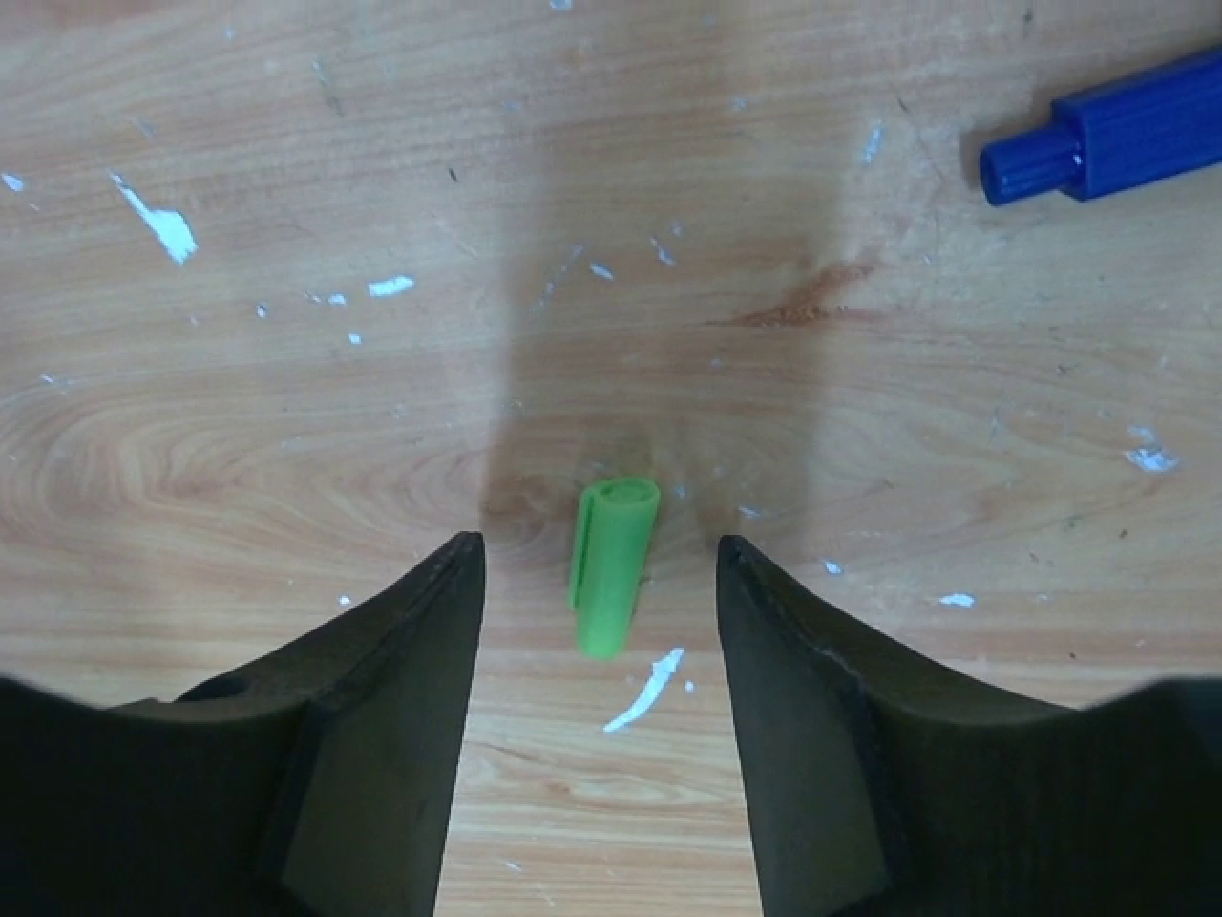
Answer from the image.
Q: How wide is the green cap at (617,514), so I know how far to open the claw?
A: 0.6 inches
